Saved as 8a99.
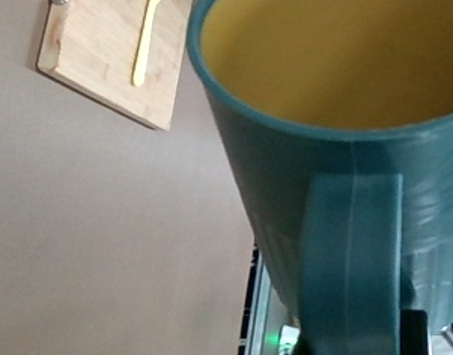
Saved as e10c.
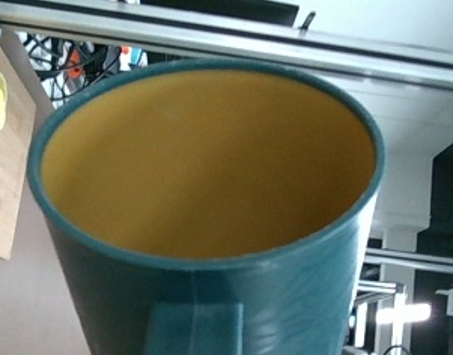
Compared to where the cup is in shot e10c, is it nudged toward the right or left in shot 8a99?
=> right
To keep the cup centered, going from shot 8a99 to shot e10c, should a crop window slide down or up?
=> down
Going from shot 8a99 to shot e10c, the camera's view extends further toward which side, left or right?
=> right
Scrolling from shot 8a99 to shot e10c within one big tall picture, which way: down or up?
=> up
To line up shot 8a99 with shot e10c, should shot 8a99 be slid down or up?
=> down
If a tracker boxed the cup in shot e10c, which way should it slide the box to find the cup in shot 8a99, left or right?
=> right
